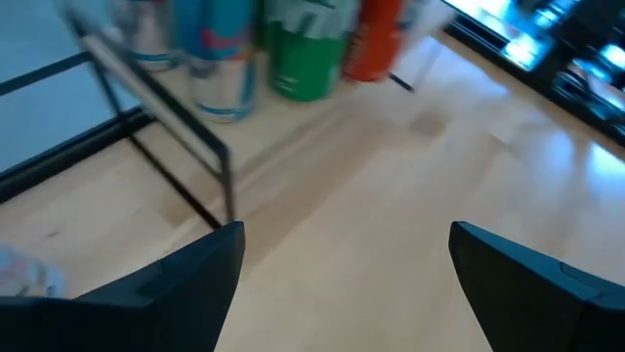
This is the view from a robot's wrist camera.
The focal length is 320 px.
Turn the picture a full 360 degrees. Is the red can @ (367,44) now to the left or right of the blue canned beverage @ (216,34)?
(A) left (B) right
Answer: (B) right
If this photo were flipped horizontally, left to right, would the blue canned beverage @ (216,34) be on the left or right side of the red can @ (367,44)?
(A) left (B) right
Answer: (B) right
